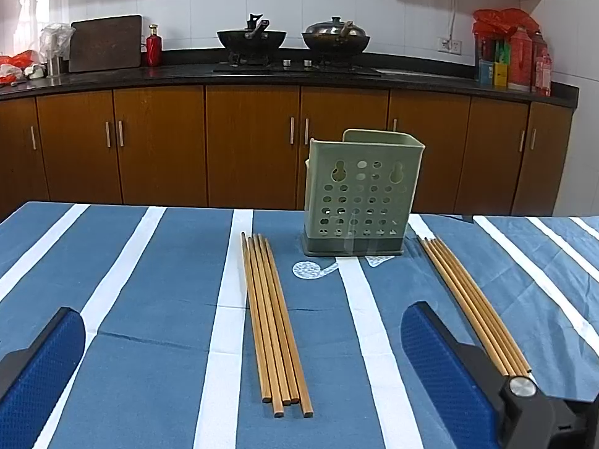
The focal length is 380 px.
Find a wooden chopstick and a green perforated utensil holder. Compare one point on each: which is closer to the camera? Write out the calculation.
Wooden chopstick: at (280, 298), depth ~ 37.3 cm
Green perforated utensil holder: at (363, 175), depth ~ 41.5 cm
Compare the depths: 37.3 < 41.5
Answer: wooden chopstick
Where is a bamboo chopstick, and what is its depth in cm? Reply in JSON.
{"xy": [431, 251], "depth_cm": 45.2}
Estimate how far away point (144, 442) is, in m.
0.217
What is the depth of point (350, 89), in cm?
145.8
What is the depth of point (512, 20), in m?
1.609
